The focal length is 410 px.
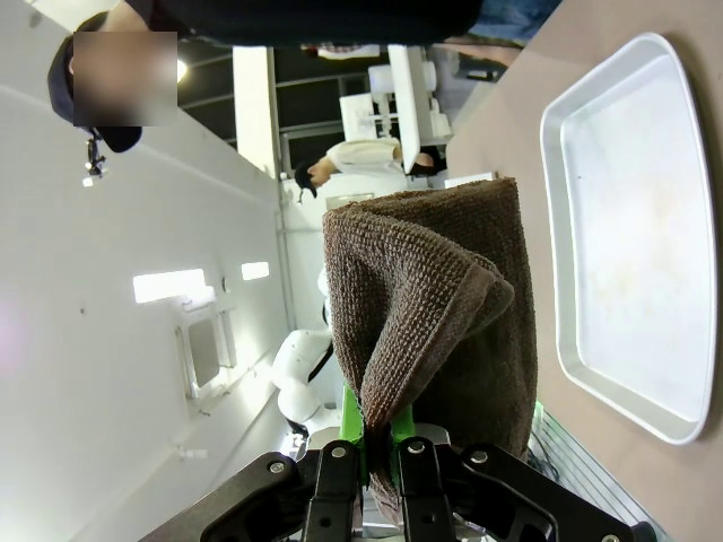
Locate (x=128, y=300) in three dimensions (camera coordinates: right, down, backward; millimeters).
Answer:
(-1447, 133, -2278)

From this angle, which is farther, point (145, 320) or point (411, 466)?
point (145, 320)

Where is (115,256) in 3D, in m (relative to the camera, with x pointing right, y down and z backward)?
(-1.489, -0.136, -2.193)

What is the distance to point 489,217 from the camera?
135mm

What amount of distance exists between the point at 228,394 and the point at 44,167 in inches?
102.98

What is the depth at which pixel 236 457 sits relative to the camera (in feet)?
11.324

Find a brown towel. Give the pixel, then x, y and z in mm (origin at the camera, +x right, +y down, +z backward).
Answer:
[436, 306], at (20, 7, -109)

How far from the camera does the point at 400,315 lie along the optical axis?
0.114m

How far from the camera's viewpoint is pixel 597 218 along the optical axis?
431 mm

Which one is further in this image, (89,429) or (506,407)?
(89,429)

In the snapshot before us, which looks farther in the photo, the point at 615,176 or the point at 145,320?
the point at 145,320

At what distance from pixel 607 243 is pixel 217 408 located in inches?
136.36

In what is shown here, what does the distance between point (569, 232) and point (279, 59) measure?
22.619 ft

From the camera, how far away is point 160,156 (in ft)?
9.331

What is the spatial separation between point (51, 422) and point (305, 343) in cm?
137.1

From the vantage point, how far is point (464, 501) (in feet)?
0.301

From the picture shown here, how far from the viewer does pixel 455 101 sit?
12.920ft

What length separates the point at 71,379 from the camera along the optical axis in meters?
1.654
